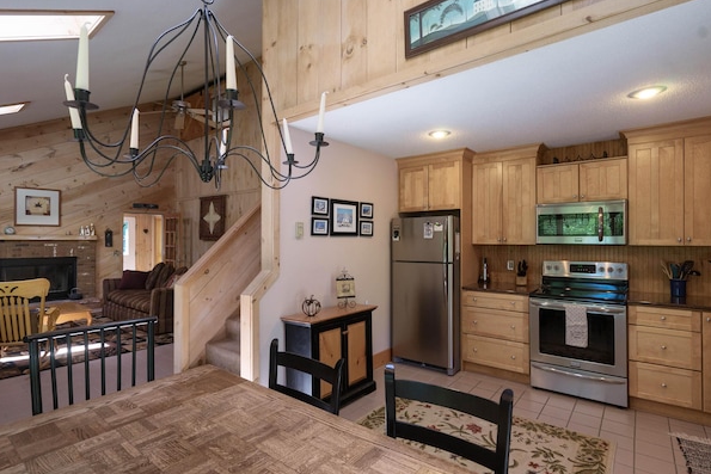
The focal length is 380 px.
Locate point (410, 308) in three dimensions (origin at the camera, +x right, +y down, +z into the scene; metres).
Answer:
(0.62, 0.80, 4.27)

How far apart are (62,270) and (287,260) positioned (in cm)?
648

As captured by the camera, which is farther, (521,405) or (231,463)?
(521,405)

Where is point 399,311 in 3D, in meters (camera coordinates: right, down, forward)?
(0.51, 0.84, 4.36)

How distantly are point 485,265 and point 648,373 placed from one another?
5.85 ft

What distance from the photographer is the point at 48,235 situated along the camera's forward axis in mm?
7259

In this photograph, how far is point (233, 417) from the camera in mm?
1387

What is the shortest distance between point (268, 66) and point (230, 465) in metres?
3.06

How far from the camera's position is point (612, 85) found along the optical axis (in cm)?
241

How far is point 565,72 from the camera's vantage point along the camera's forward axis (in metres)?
2.20

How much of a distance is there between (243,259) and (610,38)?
3515 millimetres

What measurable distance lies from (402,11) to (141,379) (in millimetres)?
4043

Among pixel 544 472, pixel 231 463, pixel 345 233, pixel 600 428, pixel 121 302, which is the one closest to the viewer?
pixel 231 463

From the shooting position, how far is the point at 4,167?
679 cm

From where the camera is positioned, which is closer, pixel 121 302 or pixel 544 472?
pixel 544 472

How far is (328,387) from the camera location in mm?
3234

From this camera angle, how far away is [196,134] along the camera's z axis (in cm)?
790

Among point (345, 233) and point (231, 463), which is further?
point (345, 233)

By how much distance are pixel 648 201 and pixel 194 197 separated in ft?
25.7

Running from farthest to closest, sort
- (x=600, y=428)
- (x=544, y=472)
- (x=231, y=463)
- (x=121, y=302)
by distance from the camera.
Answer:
(x=121, y=302), (x=600, y=428), (x=544, y=472), (x=231, y=463)

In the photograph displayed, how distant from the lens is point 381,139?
3.72m

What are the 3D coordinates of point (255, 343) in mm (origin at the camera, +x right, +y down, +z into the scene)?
(-773, 820, 2970)

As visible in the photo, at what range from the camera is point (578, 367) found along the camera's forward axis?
11.0 feet
